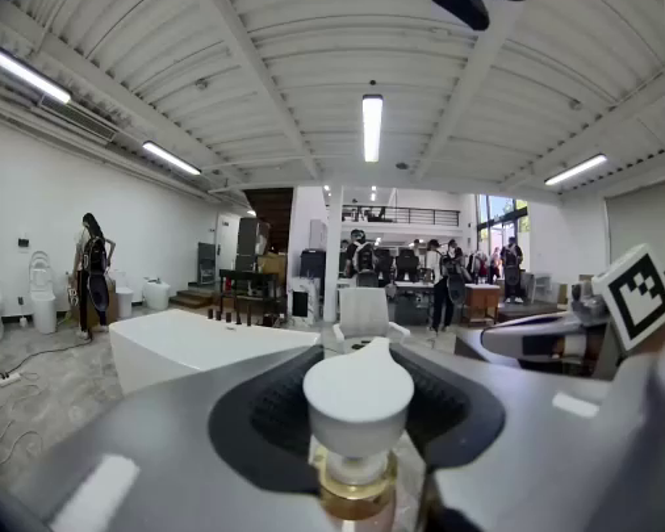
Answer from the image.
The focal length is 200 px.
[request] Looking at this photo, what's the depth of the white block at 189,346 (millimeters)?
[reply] ~1032 millimeters.
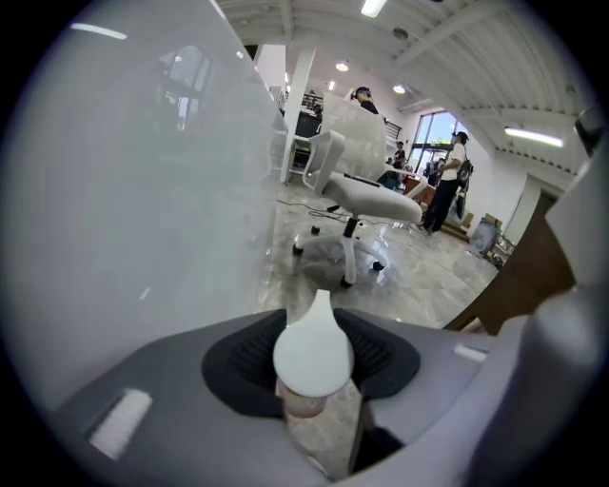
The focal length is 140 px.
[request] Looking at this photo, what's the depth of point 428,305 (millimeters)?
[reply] ~620 millimeters.
